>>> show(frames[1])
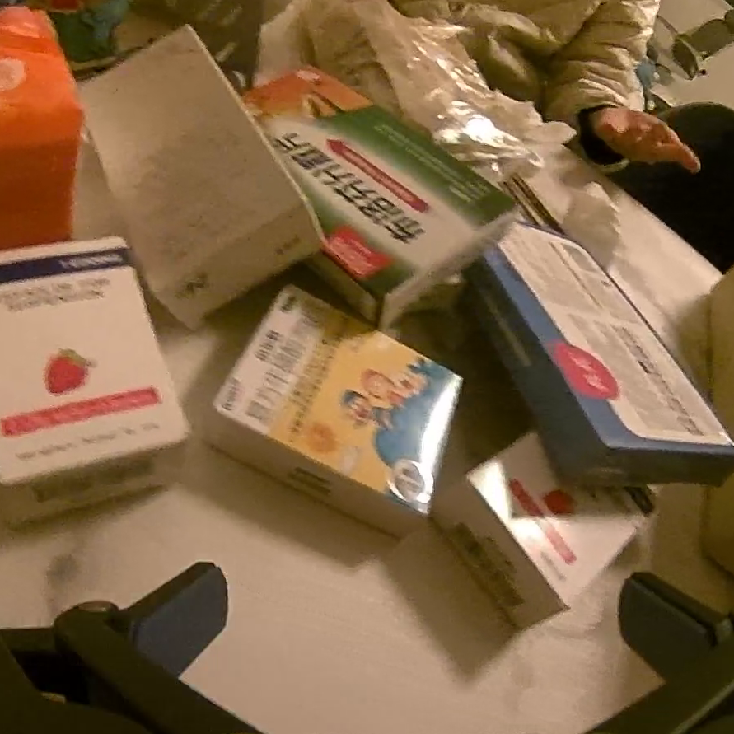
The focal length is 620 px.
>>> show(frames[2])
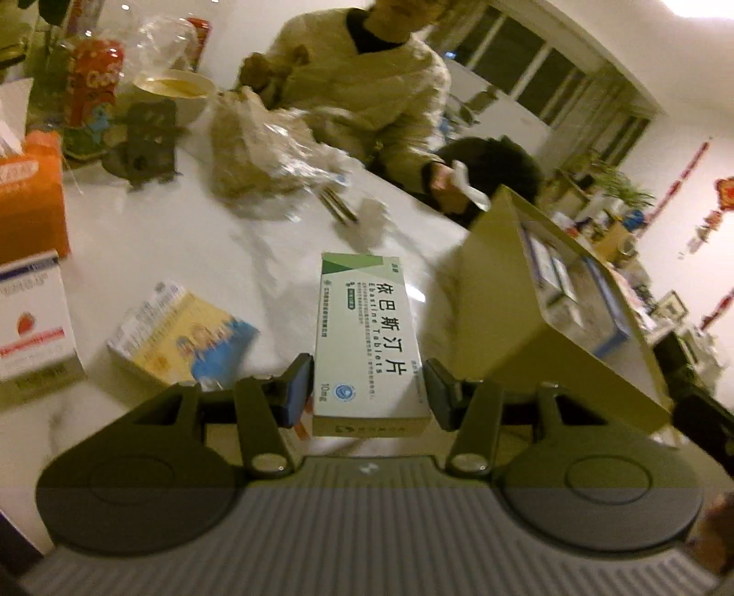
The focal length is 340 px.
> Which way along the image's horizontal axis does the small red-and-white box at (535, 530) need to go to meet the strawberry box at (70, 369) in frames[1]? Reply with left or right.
left
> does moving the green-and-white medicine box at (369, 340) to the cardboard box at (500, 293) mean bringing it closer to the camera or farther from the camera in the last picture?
farther
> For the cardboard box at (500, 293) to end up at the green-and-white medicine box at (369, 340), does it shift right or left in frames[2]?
left
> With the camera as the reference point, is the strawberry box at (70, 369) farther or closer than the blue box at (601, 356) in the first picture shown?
closer
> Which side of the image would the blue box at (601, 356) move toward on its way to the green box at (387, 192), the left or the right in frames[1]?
left
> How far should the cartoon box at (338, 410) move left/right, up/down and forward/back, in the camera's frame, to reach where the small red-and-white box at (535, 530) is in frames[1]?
6.6 centimeters right, 4.0 centimeters down, 0.5 centimeters forward
